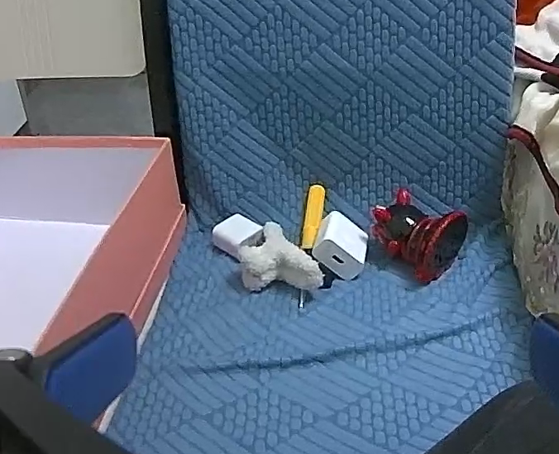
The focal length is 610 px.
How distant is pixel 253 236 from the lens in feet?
2.155

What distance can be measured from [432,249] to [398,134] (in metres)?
0.136

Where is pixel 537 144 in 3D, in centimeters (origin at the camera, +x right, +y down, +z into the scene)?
(25.6, -8.0, 56.9)

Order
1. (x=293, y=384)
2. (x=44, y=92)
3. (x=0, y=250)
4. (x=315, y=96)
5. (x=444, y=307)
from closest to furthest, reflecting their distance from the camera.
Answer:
(x=293, y=384) < (x=444, y=307) < (x=315, y=96) < (x=0, y=250) < (x=44, y=92)

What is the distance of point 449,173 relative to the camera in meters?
0.651

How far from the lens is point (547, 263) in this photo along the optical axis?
52.7 cm

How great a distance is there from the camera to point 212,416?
493mm

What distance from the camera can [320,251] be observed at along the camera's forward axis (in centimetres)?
61.0

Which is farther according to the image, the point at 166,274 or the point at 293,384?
the point at 166,274

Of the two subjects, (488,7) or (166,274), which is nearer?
(488,7)

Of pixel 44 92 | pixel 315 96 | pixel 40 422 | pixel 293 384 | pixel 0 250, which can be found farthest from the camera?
pixel 44 92

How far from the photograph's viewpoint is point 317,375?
0.519 metres

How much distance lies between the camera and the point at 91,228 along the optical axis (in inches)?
28.59

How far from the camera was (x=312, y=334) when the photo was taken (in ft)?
1.842

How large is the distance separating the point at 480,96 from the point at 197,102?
297 mm

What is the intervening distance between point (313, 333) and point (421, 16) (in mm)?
326

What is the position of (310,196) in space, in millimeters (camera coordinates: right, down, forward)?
(35, -34, 684)

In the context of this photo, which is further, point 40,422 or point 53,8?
point 53,8

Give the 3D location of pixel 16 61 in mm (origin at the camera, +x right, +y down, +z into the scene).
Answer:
(-318, -189, 667)

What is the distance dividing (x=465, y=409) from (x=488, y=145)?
293 mm

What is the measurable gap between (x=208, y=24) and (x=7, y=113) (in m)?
0.691

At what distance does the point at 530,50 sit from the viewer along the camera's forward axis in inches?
24.97

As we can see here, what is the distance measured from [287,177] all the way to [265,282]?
0.437 feet
